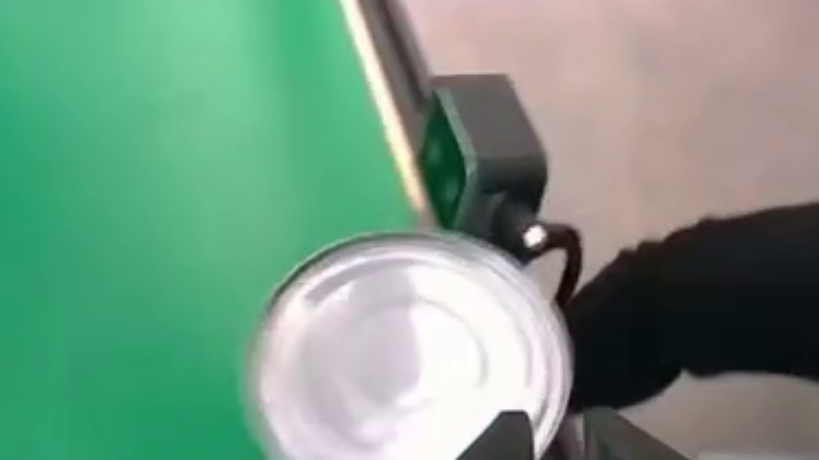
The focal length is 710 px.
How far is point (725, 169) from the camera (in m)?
1.42
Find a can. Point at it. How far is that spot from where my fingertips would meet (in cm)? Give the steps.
Where the fingertips would meet: at (560, 440), depth ≈ 11.0 cm
Can: at (412, 342), depth ≈ 17.6 cm
Forward = object depth − fingertip depth = 17.6 − 11.0 = 6.6 cm
Right of the fingertips ≈ -3.0 cm
Down from the fingertips ≈ -1.3 cm
Distance = √(forward² + right² + down²) = √(6.6² + (-3.0)² + (-1.3)²) = 7.4 cm
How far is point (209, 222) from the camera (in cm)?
24.5
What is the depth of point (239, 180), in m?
0.26
